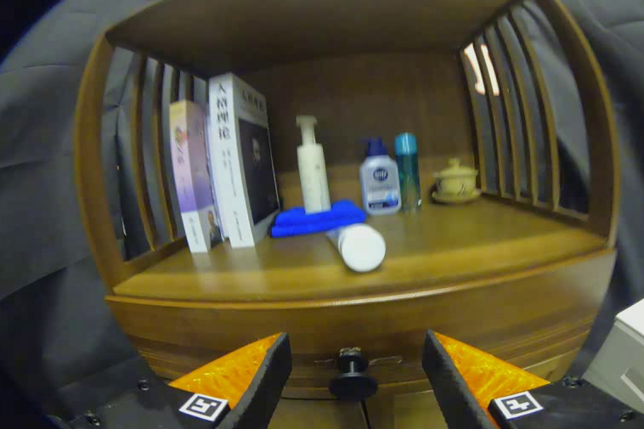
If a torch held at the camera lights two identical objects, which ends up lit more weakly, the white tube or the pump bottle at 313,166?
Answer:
The pump bottle
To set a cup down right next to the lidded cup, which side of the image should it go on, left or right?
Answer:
Right
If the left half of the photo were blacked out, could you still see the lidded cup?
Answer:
Yes
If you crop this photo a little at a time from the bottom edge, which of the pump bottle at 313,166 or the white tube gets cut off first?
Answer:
The white tube
